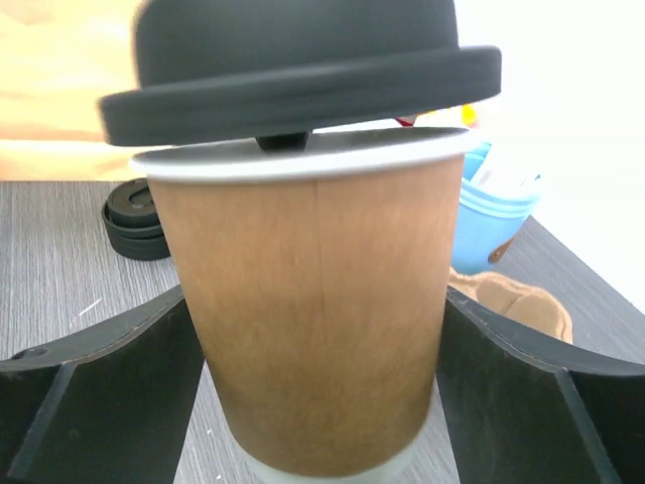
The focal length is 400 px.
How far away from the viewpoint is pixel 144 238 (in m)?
0.408

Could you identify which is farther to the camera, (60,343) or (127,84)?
(127,84)

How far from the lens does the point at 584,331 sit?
455mm

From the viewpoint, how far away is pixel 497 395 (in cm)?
8.6

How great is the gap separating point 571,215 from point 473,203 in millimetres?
338

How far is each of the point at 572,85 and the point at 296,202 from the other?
0.643 metres

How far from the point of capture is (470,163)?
0.418m

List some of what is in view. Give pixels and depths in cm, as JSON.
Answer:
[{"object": "brown takeout coffee cup", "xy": [307, 313], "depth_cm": 8.2}, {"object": "black sip lid", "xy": [302, 66], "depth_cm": 6.0}]

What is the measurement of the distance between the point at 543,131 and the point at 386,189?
2.136 feet

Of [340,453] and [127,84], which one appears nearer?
[340,453]

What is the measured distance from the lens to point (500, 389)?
3.33 inches

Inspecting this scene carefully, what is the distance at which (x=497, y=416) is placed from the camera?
86mm

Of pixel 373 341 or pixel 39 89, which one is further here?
pixel 39 89

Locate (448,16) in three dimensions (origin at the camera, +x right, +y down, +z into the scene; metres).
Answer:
(0.022, -0.040, 0.069)

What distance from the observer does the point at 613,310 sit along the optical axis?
48.9cm

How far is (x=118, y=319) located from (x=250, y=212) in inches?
2.14

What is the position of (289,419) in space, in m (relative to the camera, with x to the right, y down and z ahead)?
(-0.009, 0.046, 0.101)

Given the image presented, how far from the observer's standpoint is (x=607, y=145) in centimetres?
53.1
